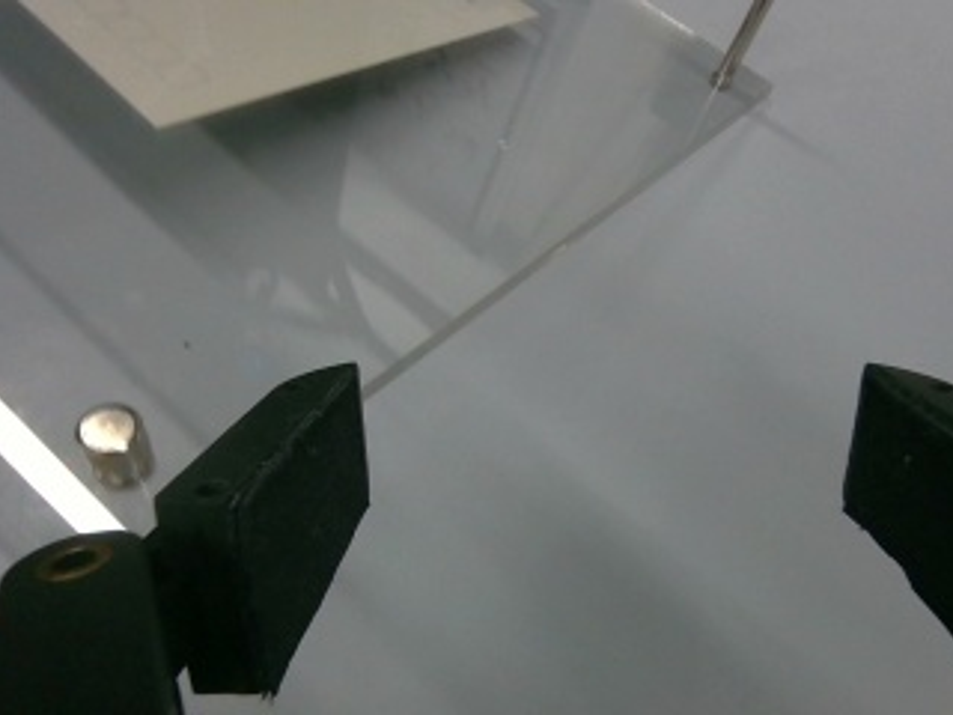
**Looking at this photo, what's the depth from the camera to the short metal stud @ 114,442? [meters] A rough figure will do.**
0.12 meters.

